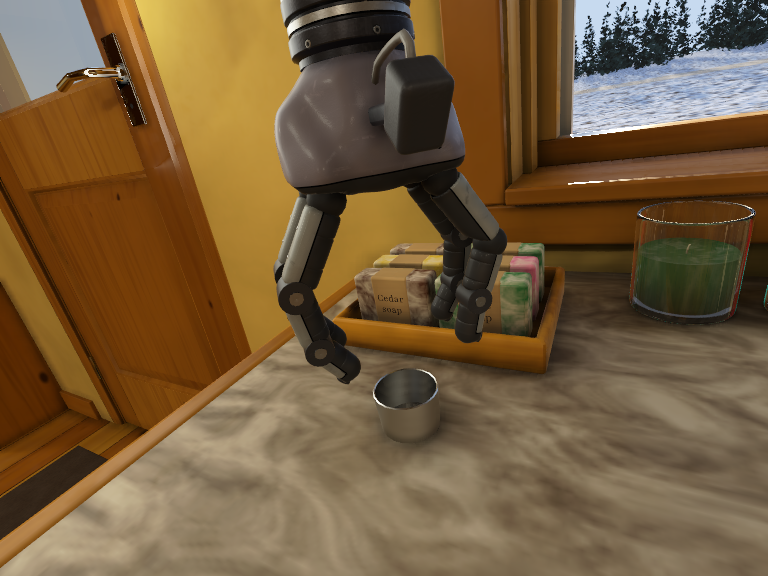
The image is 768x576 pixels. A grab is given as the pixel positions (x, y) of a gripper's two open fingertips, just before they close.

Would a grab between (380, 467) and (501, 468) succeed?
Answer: No

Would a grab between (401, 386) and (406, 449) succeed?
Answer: Yes

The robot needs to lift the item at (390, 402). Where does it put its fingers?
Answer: [[363, 421], [456, 406]]

